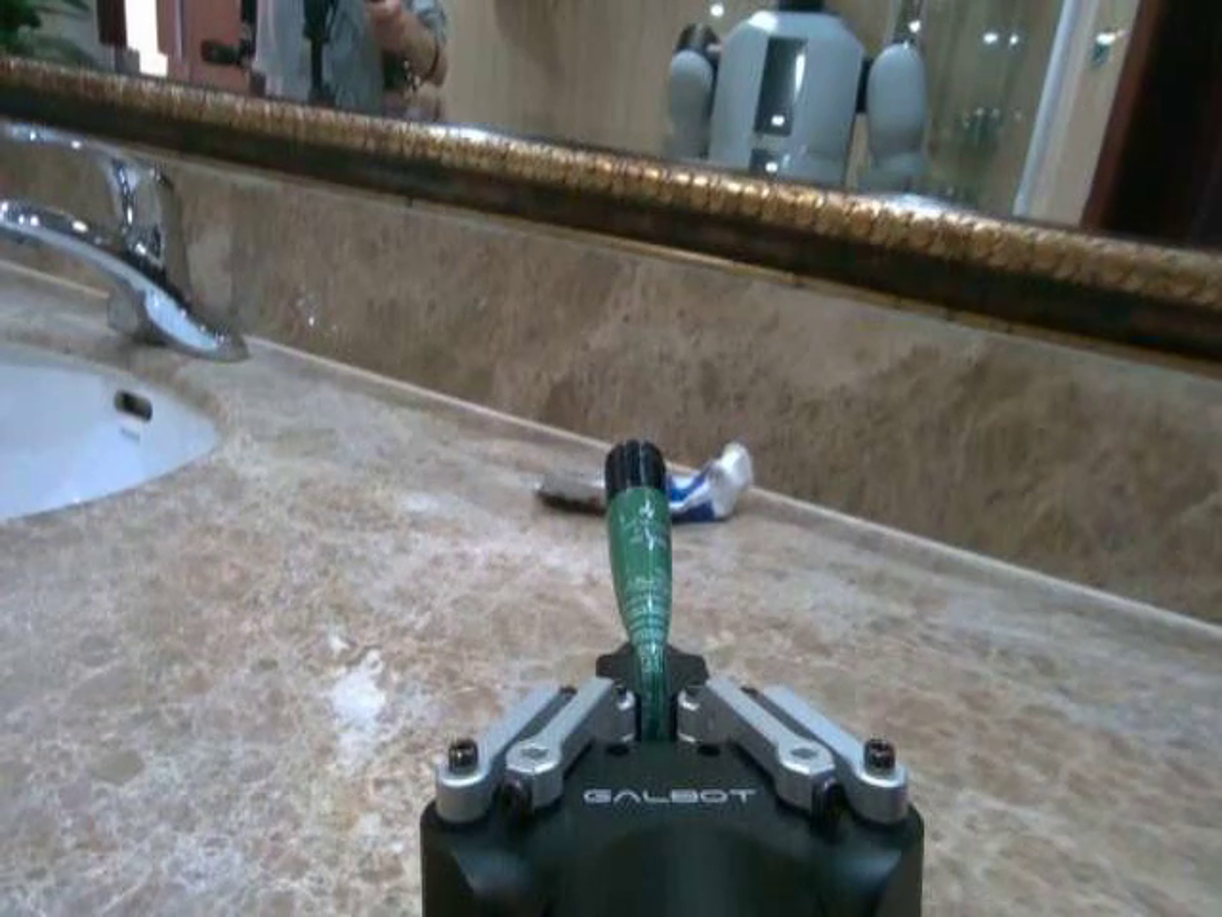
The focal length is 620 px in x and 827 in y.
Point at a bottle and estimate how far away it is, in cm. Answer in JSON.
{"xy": [640, 556], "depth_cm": 22.4}
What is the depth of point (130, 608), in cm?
24.8
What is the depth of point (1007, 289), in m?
0.423
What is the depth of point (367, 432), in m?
0.468
